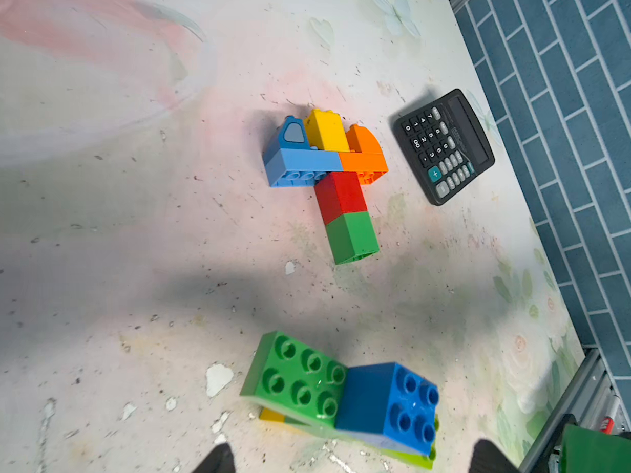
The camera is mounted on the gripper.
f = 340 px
<question>Is the gripper currently to the right of the yellow brick located at column 325, row 128, so that it must move left?</question>
<answer>Yes</answer>
<question>Looking through the wrist camera, do I go up or down to face the yellow brick located at column 325, row 128 head-on?</question>
<answer>Nudge it up.</answer>
<question>fingertips to the small green brick located at column 352, row 238 under 11 cm?</question>
<answer>No</answer>
<question>By how much should the gripper move forward to bring its tips level with the yellow brick located at column 325, row 128? Answer in centimetres.</question>
<answer>Close to 27.6 cm.</answer>
